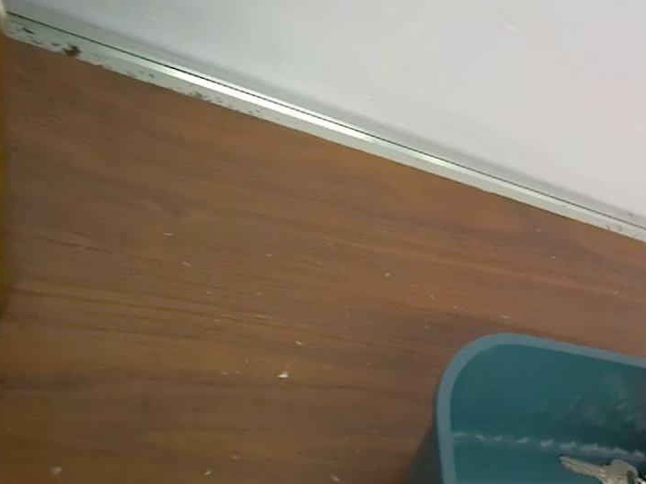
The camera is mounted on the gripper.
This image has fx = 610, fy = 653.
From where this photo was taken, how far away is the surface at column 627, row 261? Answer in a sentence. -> The estimated depth of the surface at column 627, row 261 from the camera is 462 millimetres.
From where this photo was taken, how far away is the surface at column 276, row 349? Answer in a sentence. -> The estimated depth of the surface at column 276, row 349 from the camera is 313 millimetres.
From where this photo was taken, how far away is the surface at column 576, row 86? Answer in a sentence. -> The estimated depth of the surface at column 576, row 86 from the camera is 440 millimetres.
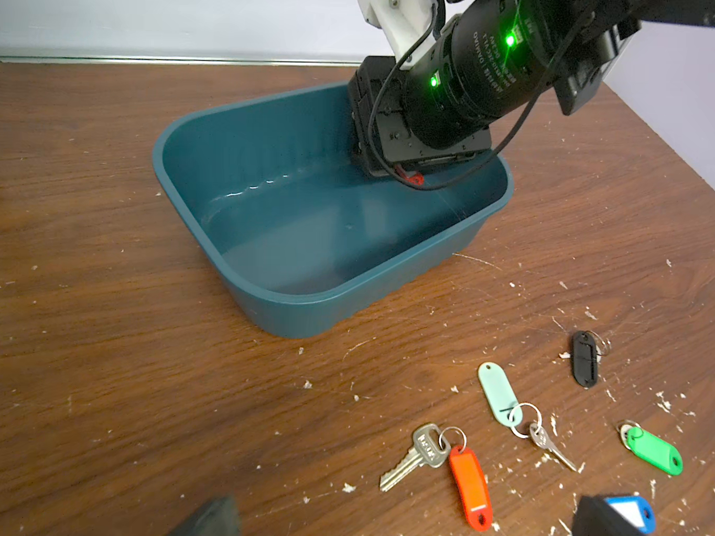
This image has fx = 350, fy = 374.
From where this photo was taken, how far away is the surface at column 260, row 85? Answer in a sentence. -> The estimated depth of the surface at column 260, row 85 from the camera is 425 millimetres.
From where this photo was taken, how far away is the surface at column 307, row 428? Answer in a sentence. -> The estimated depth of the surface at column 307, row 428 from the camera is 222 millimetres.
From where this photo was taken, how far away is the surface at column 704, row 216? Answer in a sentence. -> The estimated depth of the surface at column 704, row 216 from the camera is 464 millimetres.
